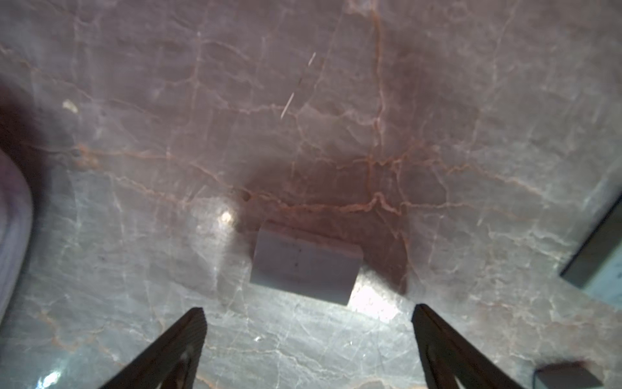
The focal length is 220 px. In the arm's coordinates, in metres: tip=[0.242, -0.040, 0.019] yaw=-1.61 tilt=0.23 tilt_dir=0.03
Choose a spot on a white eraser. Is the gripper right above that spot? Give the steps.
White eraser: at (304, 265)
Where the gripper would land: (309, 297)
Offset right in the image: about -0.002 m
Offset up in the image: about 0.023 m
Image right, in the arm's axes = (cos(yaw), sin(yaw)) = (cos(-1.61), sin(-1.61)) = (-0.039, -0.999)
Image up, in the arm's axes = (-sin(yaw), cos(yaw)) = (0.999, -0.039)
Move = offset right * image right + offset up * image up = -0.002 * (-0.039, -0.999) + 0.023 * (0.999, -0.039) = (0.023, 0.001) m
Goal = tip + move = (0.242, -0.040) + (0.023, 0.001) = (0.265, -0.039) m
Length of the move = sqrt(0.023^2 + 0.001^2) = 0.023 m
Lined up (within 0.02 m)? 0.023 >= 0.02, so no
